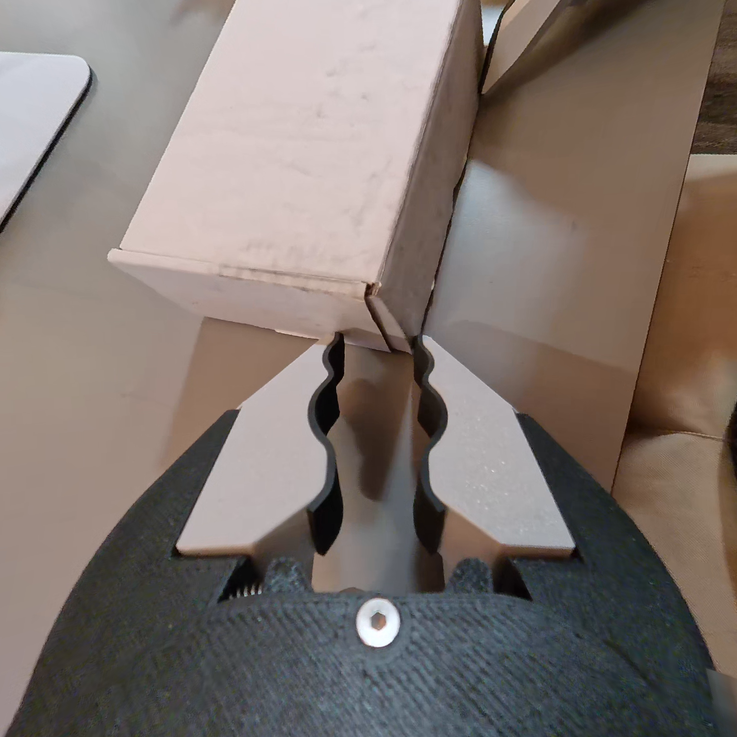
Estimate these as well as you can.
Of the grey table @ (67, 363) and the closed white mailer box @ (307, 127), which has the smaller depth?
The closed white mailer box, I think.
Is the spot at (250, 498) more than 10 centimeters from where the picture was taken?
no
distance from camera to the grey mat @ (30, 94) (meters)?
Around 0.29 meters.
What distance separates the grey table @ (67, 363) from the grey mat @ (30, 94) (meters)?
0.23 meters or so.
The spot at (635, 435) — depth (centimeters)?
21 centimeters from the camera.
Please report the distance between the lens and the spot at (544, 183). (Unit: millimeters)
Maybe 168 millimeters.
